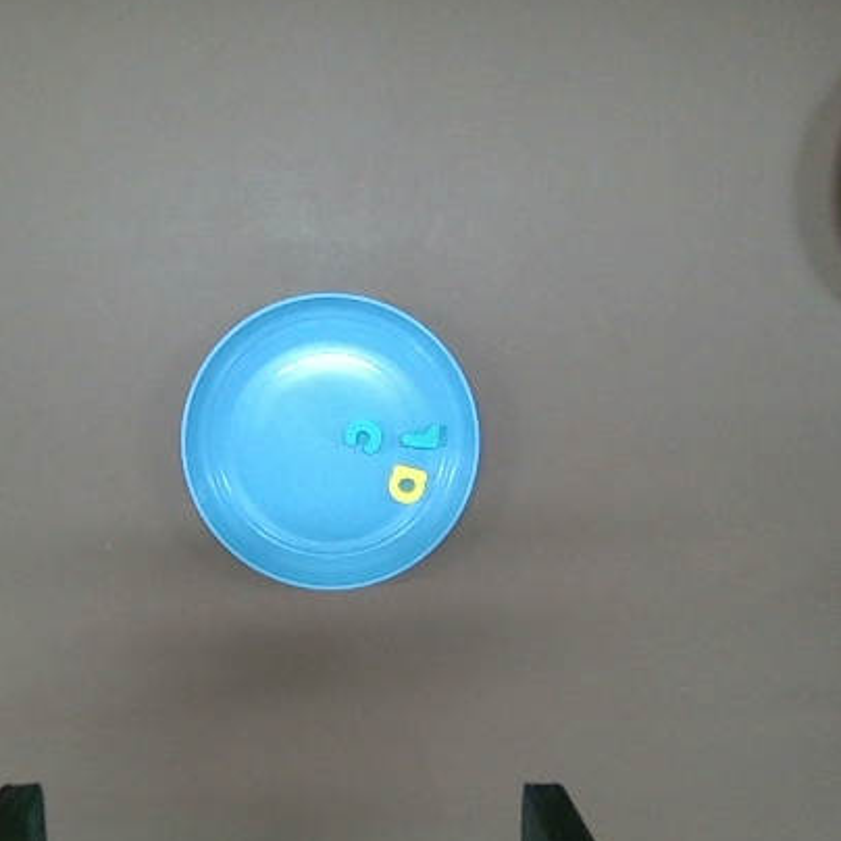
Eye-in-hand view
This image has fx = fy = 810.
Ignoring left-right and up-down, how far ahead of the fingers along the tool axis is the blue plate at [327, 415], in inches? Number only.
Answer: 15.6
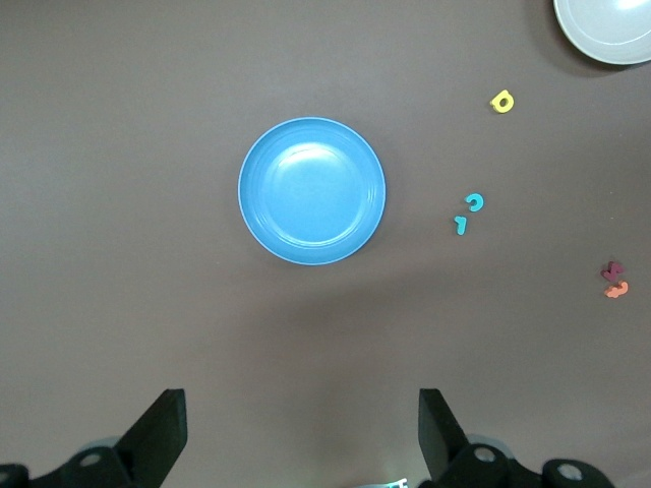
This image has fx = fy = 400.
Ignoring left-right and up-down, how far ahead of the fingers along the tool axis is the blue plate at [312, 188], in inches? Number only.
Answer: 15.4
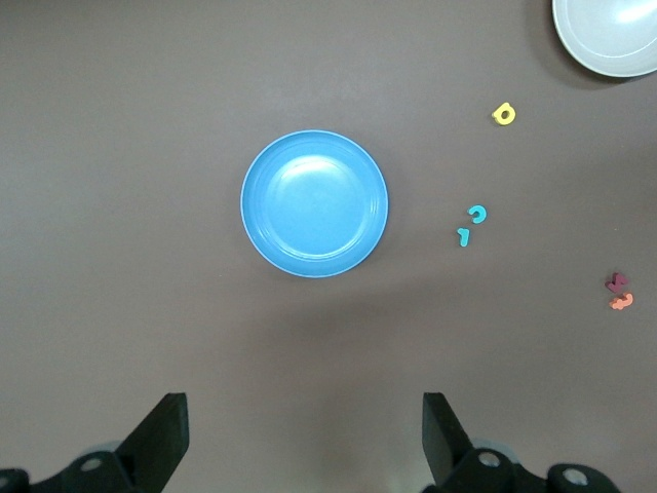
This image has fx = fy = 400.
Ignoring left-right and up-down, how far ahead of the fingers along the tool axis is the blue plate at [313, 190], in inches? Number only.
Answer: 15.5
